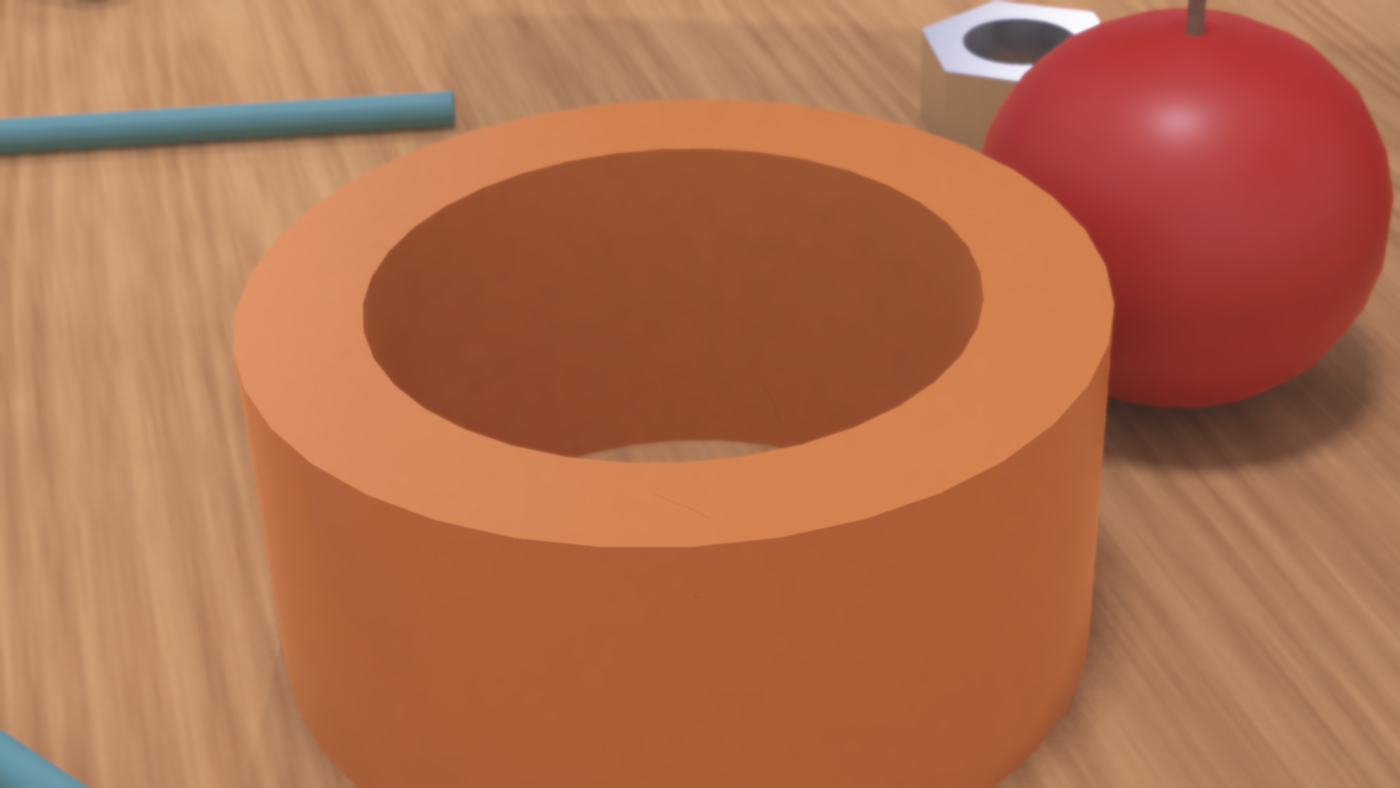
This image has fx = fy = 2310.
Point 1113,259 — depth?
roughly 0.315 meters
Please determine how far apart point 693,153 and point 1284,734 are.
roughly 0.109 meters
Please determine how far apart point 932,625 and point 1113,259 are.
roughly 0.080 meters
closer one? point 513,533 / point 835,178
point 513,533
